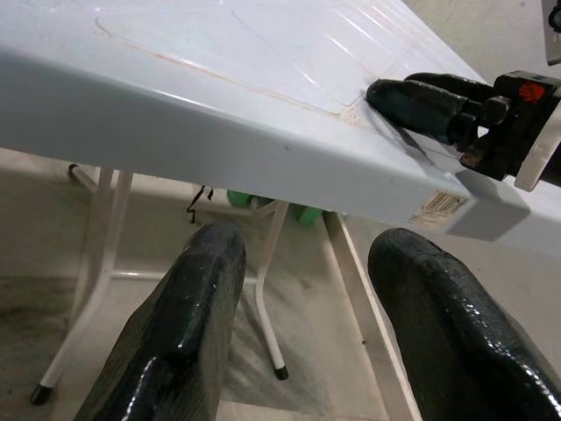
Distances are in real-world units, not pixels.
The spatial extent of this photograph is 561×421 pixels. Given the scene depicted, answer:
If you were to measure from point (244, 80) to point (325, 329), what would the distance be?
89.2 cm

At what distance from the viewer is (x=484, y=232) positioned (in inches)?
10.27

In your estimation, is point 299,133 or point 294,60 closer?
point 299,133

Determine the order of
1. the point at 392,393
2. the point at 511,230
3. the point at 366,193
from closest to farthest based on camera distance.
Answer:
1. the point at 366,193
2. the point at 511,230
3. the point at 392,393

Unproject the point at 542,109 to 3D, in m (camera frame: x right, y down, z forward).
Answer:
(0.152, -0.060, 0.202)

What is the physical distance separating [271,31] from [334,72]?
0.176ft

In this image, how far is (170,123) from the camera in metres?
0.141

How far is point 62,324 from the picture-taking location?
2.600ft

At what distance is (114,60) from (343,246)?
105.1 centimetres

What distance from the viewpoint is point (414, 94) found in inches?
9.17

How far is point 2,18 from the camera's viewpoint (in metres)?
0.119

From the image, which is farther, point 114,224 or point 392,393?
point 392,393

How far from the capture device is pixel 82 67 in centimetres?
12.2

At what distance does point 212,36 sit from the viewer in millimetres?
195

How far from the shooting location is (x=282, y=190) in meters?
0.184

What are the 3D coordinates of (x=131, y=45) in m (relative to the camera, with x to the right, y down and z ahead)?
(-0.063, -0.070, 0.147)

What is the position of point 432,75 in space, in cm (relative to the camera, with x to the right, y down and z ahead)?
(11.5, -10.3, 26.5)

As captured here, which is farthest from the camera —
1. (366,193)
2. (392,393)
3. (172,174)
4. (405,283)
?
(392,393)

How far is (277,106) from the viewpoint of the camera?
6.92 inches

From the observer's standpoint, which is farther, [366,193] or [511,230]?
[511,230]

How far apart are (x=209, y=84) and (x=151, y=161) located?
0.140ft

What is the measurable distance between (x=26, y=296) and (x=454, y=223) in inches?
36.07

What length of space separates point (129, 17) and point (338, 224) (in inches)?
41.40
